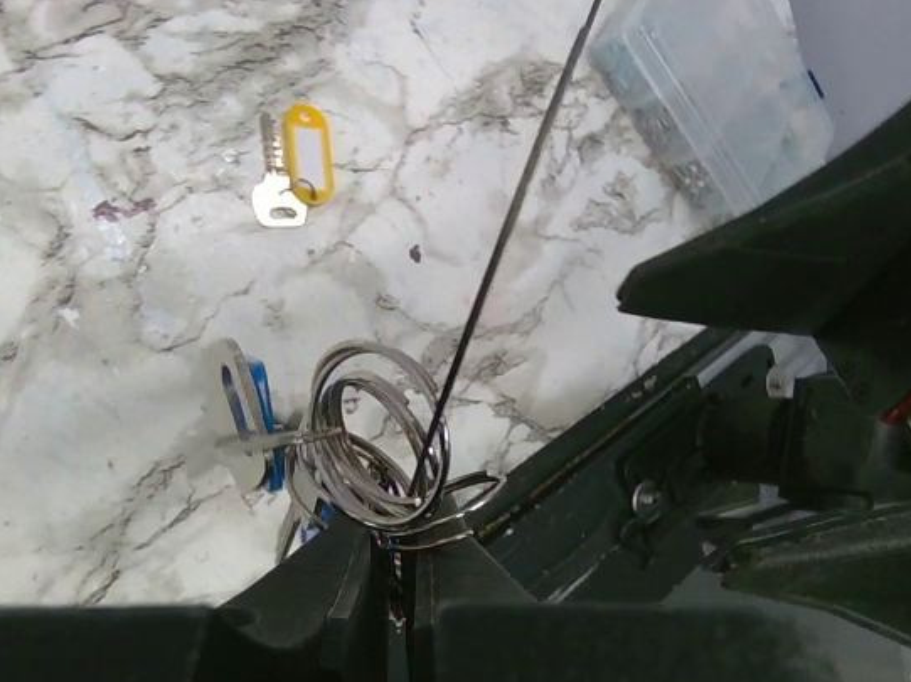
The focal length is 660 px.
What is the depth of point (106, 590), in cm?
27.8
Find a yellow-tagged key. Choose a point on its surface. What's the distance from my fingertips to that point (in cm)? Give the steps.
Where the fingertips would meet: at (405, 494), depth ≈ 14.9 cm
Yellow-tagged key: at (307, 149), depth ≈ 32.1 cm
Forward = object depth − fingertip depth = 32.1 − 14.9 = 17.2 cm
Right of the fingertips ≈ -5.6 cm
Down from the fingertips ≈ -14.6 cm
Distance = √(forward² + right² + down²) = √(17.2² + (-5.6)² + (-14.6)²) = 23.2 cm
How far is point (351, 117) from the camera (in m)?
0.335
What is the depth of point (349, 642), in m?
0.068
